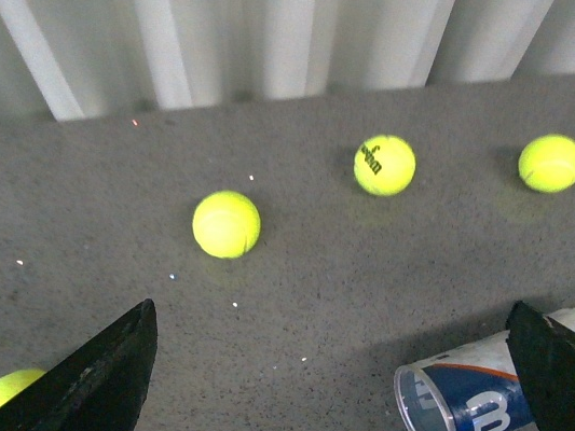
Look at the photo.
**Question:** Which is farther away in this picture, the point at (331, 131) or the point at (241, 246)?
[1] the point at (241, 246)
[2] the point at (331, 131)
**Answer:** 2

**Question:** Quick one: depth of the point at (135, 369)?
[1] 127 mm
[2] 88 mm
[3] 185 mm
[4] 60 mm
**Answer:** 2

**Question:** Let me know the depth of the point at (438, 324).
[1] 190 mm
[2] 413 mm
[3] 87 mm
**Answer:** 2

**Question:** The point at (370, 256) further away than the point at (259, 72)?
[1] Yes
[2] No
**Answer:** 2

